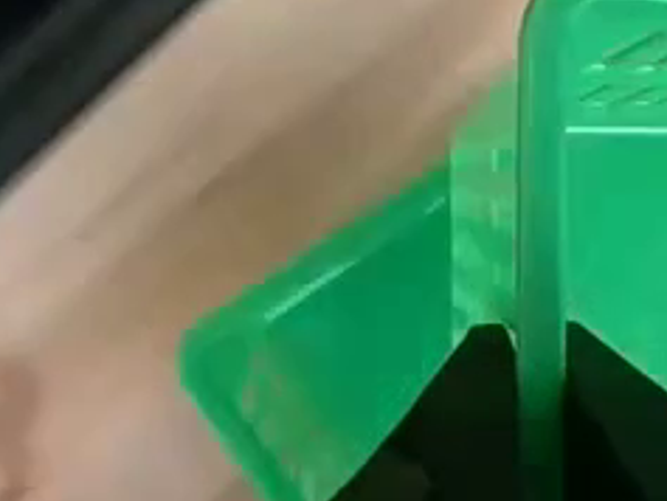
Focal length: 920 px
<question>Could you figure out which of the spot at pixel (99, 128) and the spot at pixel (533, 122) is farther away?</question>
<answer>spot at pixel (99, 128)</answer>
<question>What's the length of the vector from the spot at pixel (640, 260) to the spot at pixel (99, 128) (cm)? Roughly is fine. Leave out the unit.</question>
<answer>13</answer>
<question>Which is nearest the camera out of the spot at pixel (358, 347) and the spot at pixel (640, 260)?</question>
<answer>spot at pixel (640, 260)</answer>
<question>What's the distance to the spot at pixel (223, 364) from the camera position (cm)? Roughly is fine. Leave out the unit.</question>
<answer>22</answer>
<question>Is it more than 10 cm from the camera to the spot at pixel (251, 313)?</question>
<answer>Yes</answer>
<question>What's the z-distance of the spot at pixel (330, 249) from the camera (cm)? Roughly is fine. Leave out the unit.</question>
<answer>22</answer>
